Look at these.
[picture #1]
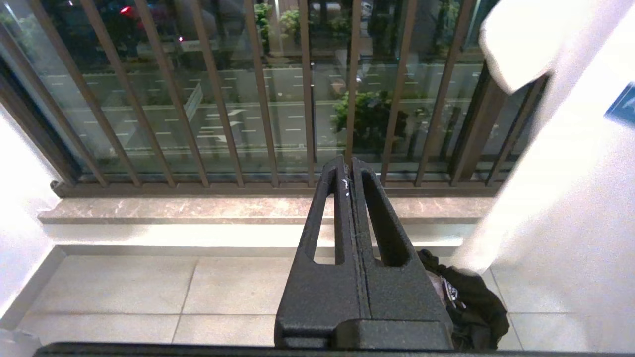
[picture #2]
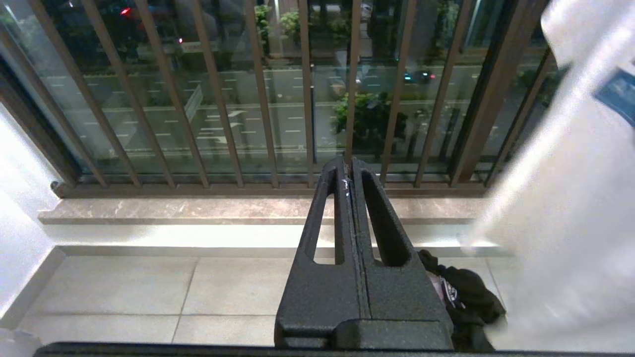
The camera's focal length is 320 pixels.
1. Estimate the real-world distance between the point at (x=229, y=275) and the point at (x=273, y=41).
87.6 cm
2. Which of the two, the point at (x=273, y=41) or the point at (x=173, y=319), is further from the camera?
The point at (x=173, y=319)
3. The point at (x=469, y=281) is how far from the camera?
83.7 cm
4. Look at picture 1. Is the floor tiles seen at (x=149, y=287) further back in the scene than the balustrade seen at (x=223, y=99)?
Yes
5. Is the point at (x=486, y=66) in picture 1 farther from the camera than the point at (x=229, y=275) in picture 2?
No
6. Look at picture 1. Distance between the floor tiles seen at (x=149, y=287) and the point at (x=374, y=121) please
103.0 cm
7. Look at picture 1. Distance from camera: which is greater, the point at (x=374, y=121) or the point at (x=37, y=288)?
The point at (x=37, y=288)
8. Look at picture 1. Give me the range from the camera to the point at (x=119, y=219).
113.4 cm
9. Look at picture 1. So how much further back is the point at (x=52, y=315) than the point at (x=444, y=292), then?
33.0 cm
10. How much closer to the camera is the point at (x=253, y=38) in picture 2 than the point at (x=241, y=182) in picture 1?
33.2 cm
